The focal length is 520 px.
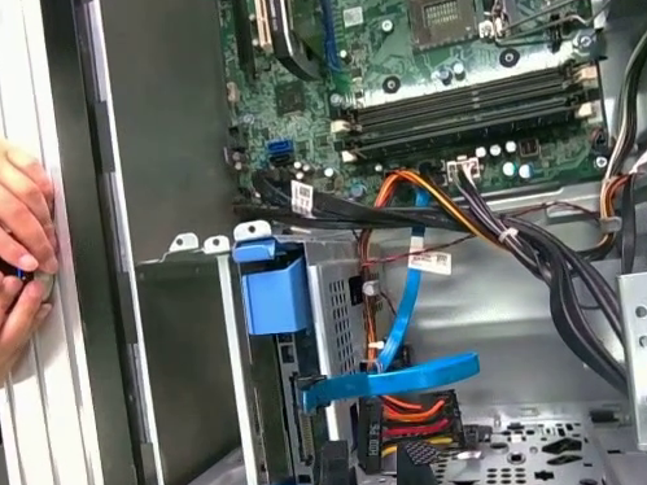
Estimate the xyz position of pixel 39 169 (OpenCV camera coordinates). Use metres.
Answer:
(-0.245, -0.063, 0.454)

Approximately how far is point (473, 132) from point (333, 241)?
4.43 inches

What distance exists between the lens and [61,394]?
0.462 m

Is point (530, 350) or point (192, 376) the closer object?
point (192, 376)

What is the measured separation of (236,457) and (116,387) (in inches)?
3.63

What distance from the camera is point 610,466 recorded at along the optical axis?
9.21 inches

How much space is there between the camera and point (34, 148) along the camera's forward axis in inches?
18.47

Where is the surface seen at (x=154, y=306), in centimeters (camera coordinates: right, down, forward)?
(-8.7, 3.4, 26.9)

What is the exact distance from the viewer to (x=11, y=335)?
16.86 inches

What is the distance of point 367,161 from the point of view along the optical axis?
0.347 meters

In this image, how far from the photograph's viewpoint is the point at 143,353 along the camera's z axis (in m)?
0.228

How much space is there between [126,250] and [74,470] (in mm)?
331

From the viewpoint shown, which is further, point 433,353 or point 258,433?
point 433,353

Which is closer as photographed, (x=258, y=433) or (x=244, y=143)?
(x=258, y=433)

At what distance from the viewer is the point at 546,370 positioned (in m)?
0.326

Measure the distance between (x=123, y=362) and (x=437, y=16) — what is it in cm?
27.7

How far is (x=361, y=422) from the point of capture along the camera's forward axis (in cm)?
17.7
